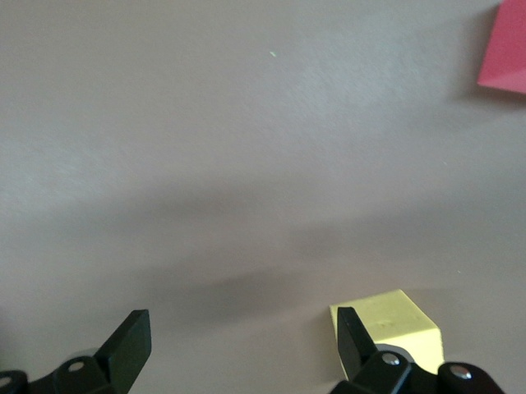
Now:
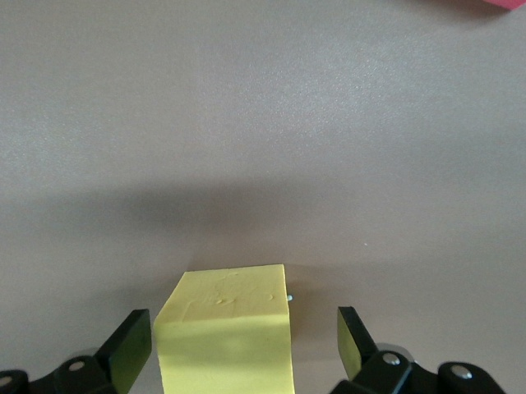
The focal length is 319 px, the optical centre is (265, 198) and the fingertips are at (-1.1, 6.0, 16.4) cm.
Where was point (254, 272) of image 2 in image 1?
[385, 299]
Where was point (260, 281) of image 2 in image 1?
[396, 306]
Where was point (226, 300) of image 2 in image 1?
[385, 324]
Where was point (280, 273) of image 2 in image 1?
[405, 298]
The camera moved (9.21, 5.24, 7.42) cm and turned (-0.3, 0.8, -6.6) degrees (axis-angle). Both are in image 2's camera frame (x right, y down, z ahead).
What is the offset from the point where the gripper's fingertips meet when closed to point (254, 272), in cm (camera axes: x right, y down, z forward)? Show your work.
Match in image 1: (385, 299)
Lens distortion: small
Corrected for the turn = (385, 299) rotated by (0.3, -0.8, 6.6) degrees = (368, 309)
Parallax in x = 368 - 254 = 114 px
Pixels from centre = 368 - 265 = 103 px
Depth = (focal length · move right - pixels from centre · move ahead) / parallax = (319 · 9.21 - 103 · 7.42) / 114 = (2937.99 - 764.26) / 114 = 2173.73 / 114 = 19.1 cm
Right of the camera = (x - centre x) · depth / focal length = (254 - 265) · 19.1 / 319 = -0.7 cm
Down from the camera = (y - centre y) · depth / focal length = (272 - 198) · 19.1 / 319 = 4.4 cm
Offset = (right, down, depth) - fingertips = (-0.7, 4.4, 19.1) - (-1.1, 6.0, 16.4) = (0.4, -1.6, 2.7) cm
Between the fingers? no
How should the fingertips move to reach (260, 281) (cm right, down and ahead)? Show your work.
Match in image 1: (396, 306)
Lens distortion: small
Corrected for the turn = (396, 306) rotated by (0.3, -0.8, 6.6) degrees = (378, 318)
Parallax in x = 378 - 260 = 118 px
Pixels from centre = 378 - 265 = 113 px
Depth = (focal length · move right - pixels from centre · move ahead) / parallax = (319 · 9.21 - 113 · 7.42) / 118 = (2937.99 - 838.46) / 118 = 2099.53 / 118 = 17.8 cm
Right of the camera = (x - centre x) · depth / focal length = (260 - 265) · 17.8 / 319 = -0.3 cm
Down from the camera = (y - centre y) · depth / focal length = (281 - 198) · 17.8 / 319 = 4.6 cm
Offset = (right, down, depth) - fingertips = (-0.3, 4.6, 17.8) - (-1.1, 6.0, 16.4) = (0.8, -1.4, 1.4) cm
Between the fingers? no
